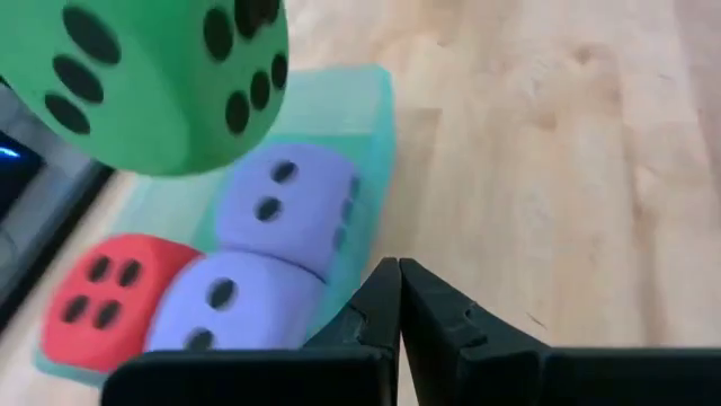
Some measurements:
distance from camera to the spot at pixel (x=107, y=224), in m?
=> That's 0.353 m.
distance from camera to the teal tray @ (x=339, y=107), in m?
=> That's 0.318 m.
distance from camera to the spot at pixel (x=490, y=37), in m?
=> That's 0.355 m.
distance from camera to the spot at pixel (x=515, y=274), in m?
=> That's 0.233 m.
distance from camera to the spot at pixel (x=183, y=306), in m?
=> That's 0.185 m.
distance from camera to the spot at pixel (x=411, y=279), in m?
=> That's 0.090 m.
